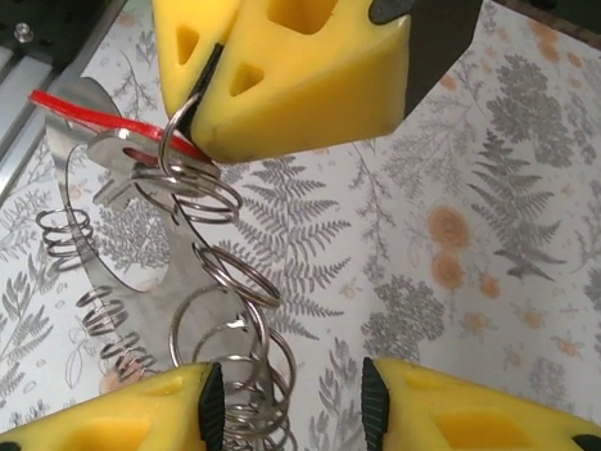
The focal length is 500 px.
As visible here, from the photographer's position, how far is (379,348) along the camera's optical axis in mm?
359

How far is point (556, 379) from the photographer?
0.397 m

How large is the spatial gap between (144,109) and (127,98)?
0.016 meters

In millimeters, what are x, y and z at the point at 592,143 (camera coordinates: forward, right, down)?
(550, 321, -90)

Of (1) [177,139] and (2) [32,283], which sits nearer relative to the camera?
(1) [177,139]

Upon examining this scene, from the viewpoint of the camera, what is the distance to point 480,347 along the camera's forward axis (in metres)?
0.387

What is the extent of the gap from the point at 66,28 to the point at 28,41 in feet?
0.098

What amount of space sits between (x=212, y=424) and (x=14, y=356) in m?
0.248

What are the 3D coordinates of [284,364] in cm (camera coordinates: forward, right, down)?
(33.1, -1.1, 9.0)

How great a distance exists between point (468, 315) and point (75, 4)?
0.398 m

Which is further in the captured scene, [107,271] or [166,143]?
[107,271]

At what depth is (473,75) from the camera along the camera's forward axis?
0.534 meters

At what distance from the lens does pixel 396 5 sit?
6.9 cm

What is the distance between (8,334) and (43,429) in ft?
0.842

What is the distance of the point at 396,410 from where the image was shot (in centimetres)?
7.2

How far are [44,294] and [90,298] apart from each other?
2.7cm

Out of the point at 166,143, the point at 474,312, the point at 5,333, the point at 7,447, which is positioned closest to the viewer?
the point at 7,447

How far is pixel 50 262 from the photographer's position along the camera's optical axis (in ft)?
1.012

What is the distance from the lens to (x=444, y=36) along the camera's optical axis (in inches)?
3.53

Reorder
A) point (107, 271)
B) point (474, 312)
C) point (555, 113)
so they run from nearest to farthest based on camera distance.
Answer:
point (107, 271)
point (474, 312)
point (555, 113)

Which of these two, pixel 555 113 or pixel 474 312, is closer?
pixel 474 312

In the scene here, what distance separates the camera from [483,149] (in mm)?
487

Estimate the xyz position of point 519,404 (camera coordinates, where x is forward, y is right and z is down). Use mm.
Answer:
(73, 31, 25)
